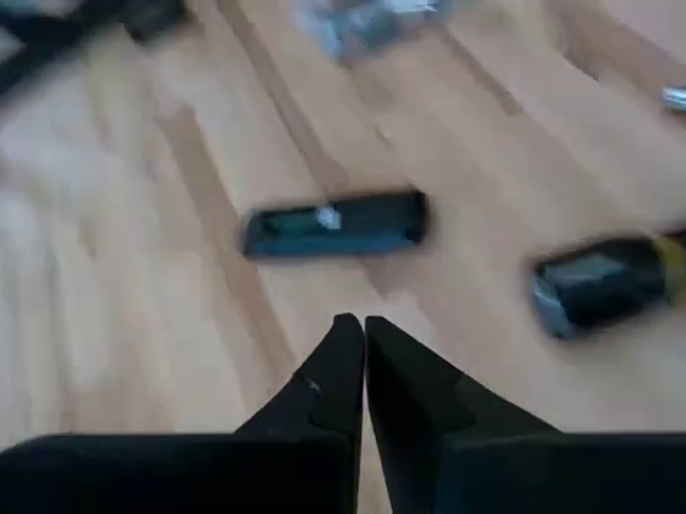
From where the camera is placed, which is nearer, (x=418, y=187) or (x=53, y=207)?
(x=418, y=187)

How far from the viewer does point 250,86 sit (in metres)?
0.419

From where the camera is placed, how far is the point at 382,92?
0.368m

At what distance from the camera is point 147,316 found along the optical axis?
1.172 ft

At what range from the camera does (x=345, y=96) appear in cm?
37.8

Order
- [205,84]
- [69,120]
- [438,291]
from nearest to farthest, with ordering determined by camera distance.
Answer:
[438,291]
[205,84]
[69,120]

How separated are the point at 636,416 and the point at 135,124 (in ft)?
1.529

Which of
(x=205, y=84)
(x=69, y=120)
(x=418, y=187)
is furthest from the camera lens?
(x=69, y=120)

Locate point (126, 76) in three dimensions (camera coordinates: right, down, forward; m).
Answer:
(-0.234, -0.195, 0.485)

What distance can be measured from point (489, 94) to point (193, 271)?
25.8cm

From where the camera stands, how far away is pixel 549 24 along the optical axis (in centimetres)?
34.2

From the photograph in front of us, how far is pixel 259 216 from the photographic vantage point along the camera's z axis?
34.3cm

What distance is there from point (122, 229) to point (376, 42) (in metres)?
0.272

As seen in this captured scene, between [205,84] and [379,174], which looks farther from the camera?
[205,84]

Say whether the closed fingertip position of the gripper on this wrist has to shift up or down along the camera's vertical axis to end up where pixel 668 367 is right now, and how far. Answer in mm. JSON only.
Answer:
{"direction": "down", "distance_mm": 38}

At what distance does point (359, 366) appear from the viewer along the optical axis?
77 mm

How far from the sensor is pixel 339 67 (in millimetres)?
392

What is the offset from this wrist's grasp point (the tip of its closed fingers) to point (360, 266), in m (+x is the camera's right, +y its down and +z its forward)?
(0.007, -0.012, 0.208)

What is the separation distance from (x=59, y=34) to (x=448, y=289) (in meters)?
0.536

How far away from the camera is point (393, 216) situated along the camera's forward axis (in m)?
0.306

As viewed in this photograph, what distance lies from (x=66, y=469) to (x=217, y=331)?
311 mm

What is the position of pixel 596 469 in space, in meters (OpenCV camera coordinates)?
(0.019, 0.016, 0.035)

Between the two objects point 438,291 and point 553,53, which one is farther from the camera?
point 553,53

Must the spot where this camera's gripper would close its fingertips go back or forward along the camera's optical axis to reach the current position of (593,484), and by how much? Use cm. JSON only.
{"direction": "back", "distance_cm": 7.4}

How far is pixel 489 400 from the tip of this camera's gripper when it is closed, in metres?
0.046

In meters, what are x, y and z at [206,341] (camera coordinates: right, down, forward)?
(-0.100, 0.062, 0.333)

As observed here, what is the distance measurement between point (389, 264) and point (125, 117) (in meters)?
0.329
